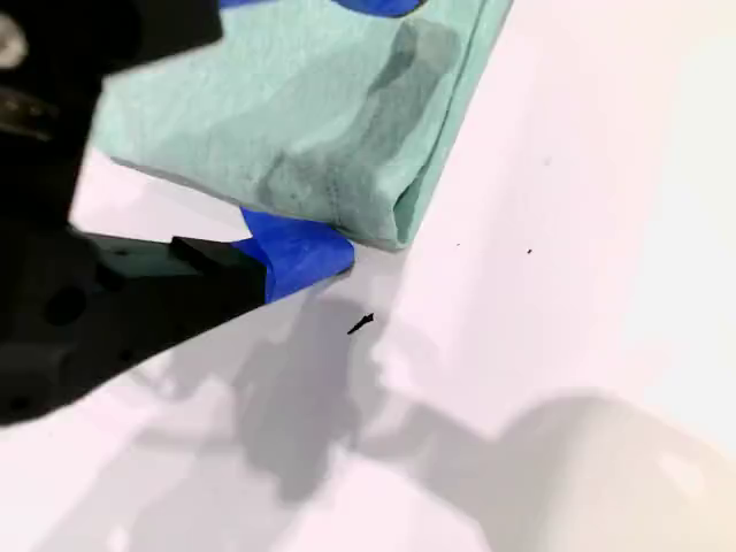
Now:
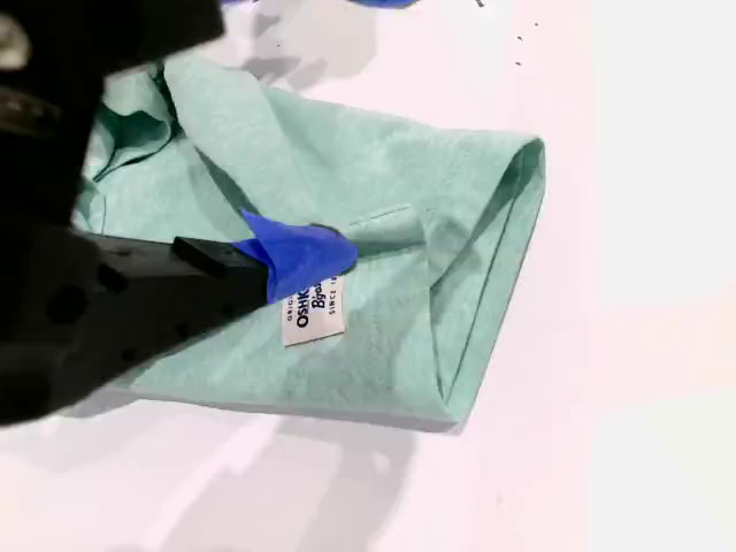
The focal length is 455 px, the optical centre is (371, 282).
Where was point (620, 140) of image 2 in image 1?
out of view
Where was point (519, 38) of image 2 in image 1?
out of view
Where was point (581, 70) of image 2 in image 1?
out of view
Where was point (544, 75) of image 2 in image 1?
out of view
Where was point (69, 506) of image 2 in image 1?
[137, 195]
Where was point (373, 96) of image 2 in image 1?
out of view
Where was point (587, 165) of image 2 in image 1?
out of view
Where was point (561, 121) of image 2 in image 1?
out of view
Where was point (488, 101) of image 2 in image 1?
out of view
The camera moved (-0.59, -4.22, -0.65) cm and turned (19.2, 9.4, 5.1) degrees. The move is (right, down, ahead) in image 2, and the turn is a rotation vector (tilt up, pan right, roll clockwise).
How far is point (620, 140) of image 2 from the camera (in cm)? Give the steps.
Match in image 1: out of view, so can't triangulate
Estimated depth ≈ 10.4 cm
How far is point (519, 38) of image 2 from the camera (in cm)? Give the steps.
Match in image 1: out of view, so can't triangulate
Estimated depth ≈ 12.5 cm
